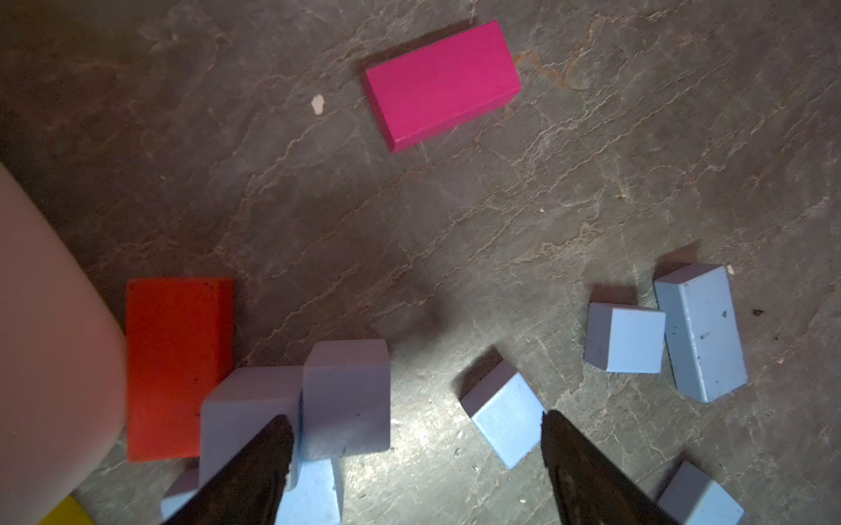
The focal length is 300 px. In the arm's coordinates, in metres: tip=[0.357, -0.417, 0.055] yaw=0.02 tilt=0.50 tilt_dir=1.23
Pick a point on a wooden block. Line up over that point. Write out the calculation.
Wooden block: at (626, 329)
Where the gripper would land: (400, 378)
Error right in the picture ≈ 0.104 m
Error up in the picture ≈ 0.020 m
Picture right, in the arm's axes = (cos(yaw), sin(yaw)) = (cos(0.02), sin(0.02)) = (1.000, 0.020)
Picture up, in the arm's axes = (-sin(yaw), cos(yaw)) = (-0.020, 1.000)
Move = error right * picture right + error up * picture up = 0.104 * (1.000, 0.020) + 0.020 * (-0.020, 1.000) = (0.104, 0.022) m
Goal = tip + move = (0.357, -0.417) + (0.104, 0.022) = (0.461, -0.395) m
Distance to move = sqrt(0.104^2 + 0.022^2) = 0.106 m
Already lined up (within 0.02 m)? 0.106 >= 0.02, so no
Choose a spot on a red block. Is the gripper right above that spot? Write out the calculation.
Red block: at (179, 312)
Where the gripper would land: (400, 378)
Error right in the picture ≈ -0.080 m
Error up in the picture ≈ 0.033 m
Picture right, in the arm's axes = (cos(yaw), sin(yaw)) = (cos(0.02), sin(0.02)) = (1.000, 0.020)
Picture up, in the arm's axes = (-sin(yaw), cos(yaw)) = (-0.020, 1.000)
Move = error right * picture right + error up * picture up = -0.080 * (1.000, 0.020) + 0.033 * (-0.020, 1.000) = (-0.081, 0.031) m
Goal = tip + move = (0.357, -0.417) + (-0.081, 0.031) = (0.276, -0.386) m
Distance to move = sqrt((-0.081)^2 + 0.031^2) = 0.087 m
Lined up (within 0.02 m)? 0.087 >= 0.02, so no
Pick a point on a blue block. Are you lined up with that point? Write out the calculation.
Blue block: at (693, 292)
Where the gripper would land: (400, 378)
Error right in the picture ≈ 0.143 m
Error up in the picture ≈ 0.035 m
Picture right, in the arm's axes = (cos(yaw), sin(yaw)) = (cos(0.02), sin(0.02)) = (1.000, 0.020)
Picture up, in the arm's axes = (-sin(yaw), cos(yaw)) = (-0.020, 1.000)
Move = error right * picture right + error up * picture up = 0.143 * (1.000, 0.020) + 0.035 * (-0.020, 1.000) = (0.142, 0.038) m
Goal = tip + move = (0.357, -0.417) + (0.142, 0.038) = (0.499, -0.379) m
Distance to move = sqrt(0.142^2 + 0.038^2) = 0.147 m
Lined up (within 0.02 m)? 0.147 >= 0.02, so no
